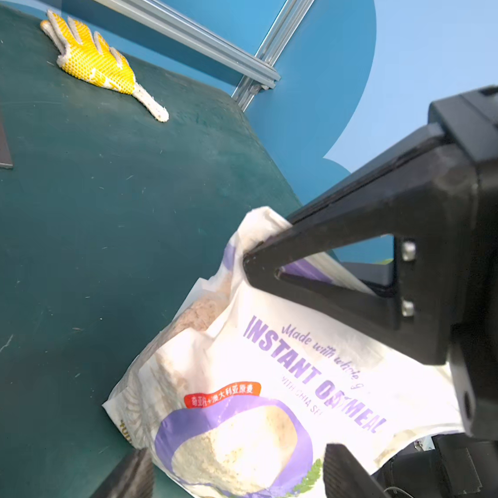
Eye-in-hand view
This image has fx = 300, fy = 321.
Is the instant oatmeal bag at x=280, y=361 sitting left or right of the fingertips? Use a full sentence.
In the photo, the instant oatmeal bag at x=280, y=361 is found to the right of the gripper.
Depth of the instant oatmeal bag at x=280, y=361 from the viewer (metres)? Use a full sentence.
From where the picture was taken, the instant oatmeal bag at x=280, y=361 is about 0.142 metres away.
